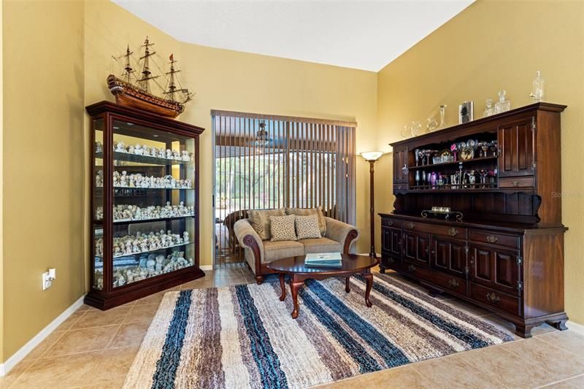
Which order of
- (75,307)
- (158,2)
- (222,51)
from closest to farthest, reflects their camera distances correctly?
(75,307), (158,2), (222,51)

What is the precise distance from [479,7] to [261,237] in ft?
12.6

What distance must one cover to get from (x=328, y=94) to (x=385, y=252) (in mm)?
2837

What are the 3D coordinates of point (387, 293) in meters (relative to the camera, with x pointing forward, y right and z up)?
(3.27, 1.09, -1.12)

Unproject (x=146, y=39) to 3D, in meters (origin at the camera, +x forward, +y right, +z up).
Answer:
(3.78, -1.91, 2.04)

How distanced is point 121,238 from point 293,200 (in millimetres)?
2553

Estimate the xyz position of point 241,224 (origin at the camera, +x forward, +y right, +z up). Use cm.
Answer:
(402, -70, -42)

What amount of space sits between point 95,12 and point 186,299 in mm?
3359

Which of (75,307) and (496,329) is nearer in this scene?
(496,329)

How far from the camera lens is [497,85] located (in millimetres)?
3102

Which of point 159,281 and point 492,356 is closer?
point 492,356

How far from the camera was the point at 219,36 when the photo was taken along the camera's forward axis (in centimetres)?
407

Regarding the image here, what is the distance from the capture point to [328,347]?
214cm

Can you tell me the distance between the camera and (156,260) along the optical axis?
3.62 metres

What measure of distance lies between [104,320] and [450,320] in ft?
10.3

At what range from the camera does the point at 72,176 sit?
2.84m

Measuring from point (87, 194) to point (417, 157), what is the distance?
4.07 metres

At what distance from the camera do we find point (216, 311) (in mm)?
2803

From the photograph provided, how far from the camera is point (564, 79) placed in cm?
250

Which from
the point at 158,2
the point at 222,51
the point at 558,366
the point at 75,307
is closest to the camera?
the point at 558,366

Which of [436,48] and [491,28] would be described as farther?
[436,48]

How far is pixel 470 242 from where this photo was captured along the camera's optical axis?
2770 mm

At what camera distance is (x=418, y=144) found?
3783 millimetres
